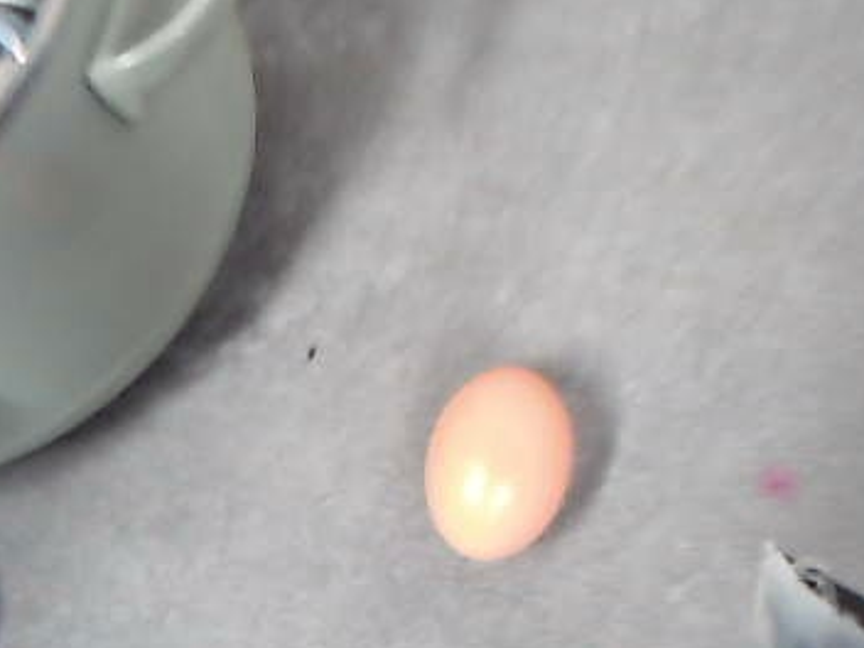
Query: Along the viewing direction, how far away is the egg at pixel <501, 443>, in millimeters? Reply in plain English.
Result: Seen from the camera, the egg at pixel <501, 443> lies at a depth of 319 millimeters.
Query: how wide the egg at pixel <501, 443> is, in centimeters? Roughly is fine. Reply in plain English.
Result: To fit around the egg at pixel <501, 443>, the fingers should spread 4 centimeters.
